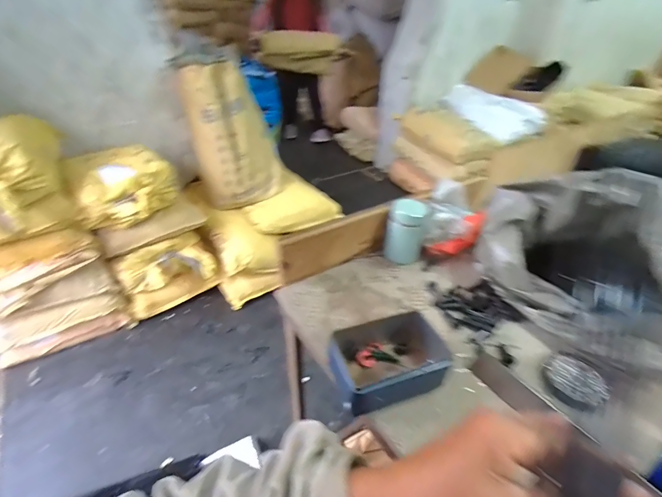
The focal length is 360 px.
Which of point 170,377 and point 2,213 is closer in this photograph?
point 2,213

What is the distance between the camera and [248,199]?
6.427 ft

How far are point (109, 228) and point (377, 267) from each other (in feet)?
4.373

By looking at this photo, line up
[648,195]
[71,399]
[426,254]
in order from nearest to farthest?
[648,195] < [426,254] < [71,399]

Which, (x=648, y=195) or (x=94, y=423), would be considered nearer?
(x=648, y=195)

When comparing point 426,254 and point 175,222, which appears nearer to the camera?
point 426,254

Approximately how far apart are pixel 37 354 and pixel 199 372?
0.785 metres

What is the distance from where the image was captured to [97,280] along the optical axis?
5.173 ft

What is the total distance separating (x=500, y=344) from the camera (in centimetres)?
56.1

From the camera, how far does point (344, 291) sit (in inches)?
25.93

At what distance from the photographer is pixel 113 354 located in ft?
5.380

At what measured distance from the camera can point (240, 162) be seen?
72.25 inches

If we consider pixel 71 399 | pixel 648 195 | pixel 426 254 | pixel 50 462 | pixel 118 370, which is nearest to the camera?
pixel 648 195

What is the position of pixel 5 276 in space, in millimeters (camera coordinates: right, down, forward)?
(-1275, 109, 1406)

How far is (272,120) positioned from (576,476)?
2.433m

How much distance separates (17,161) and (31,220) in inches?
8.46

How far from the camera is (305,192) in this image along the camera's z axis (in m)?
2.107

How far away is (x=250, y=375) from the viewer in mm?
1520

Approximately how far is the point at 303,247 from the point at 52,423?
137.0 centimetres

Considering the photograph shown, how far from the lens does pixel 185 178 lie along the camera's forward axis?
2.138m

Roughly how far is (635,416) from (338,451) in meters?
0.452

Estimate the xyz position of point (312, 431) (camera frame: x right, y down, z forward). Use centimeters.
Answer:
(-1.4, 14.5, 28.5)

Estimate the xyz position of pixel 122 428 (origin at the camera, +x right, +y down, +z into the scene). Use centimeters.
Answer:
(-74.2, 64.0, 127.5)
